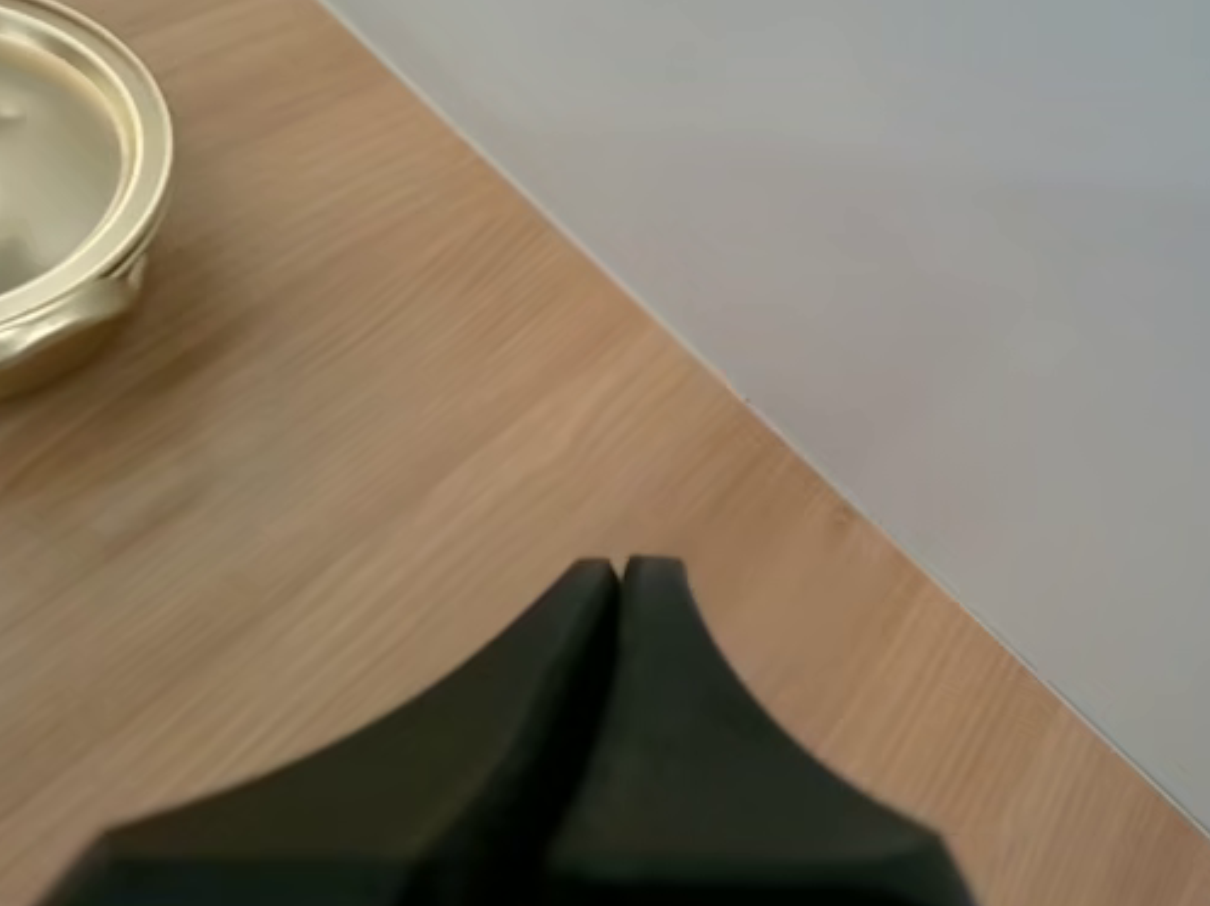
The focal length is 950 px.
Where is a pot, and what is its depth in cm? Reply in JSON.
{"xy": [35, 212], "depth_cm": 32.5}
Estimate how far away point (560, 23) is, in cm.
39.4
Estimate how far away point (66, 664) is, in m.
0.320
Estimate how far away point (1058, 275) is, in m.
0.309
